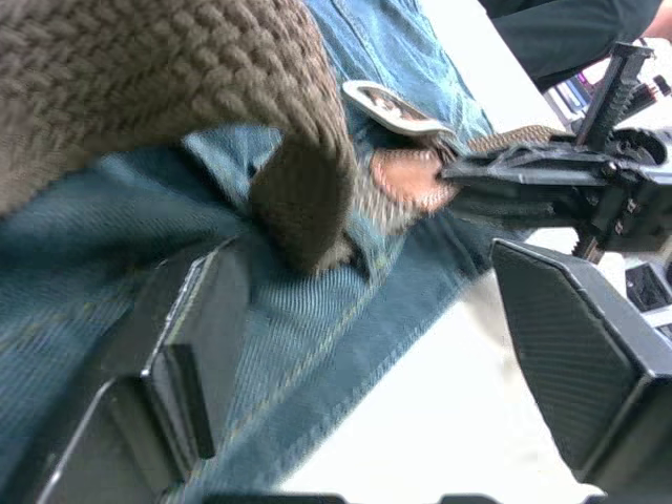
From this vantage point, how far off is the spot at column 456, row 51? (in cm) Its depth is about 44.9 cm.
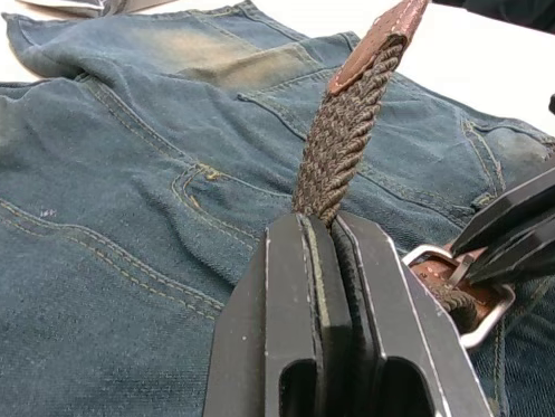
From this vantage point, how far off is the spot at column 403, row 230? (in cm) Its depth is about 23.5 cm.
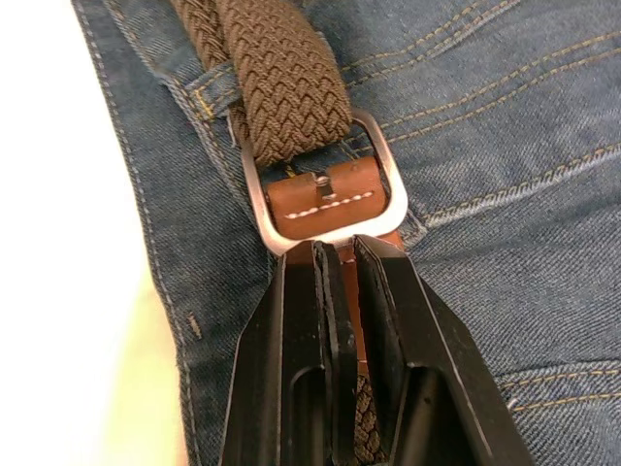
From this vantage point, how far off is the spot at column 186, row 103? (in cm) Its depth is about 12.5 cm.
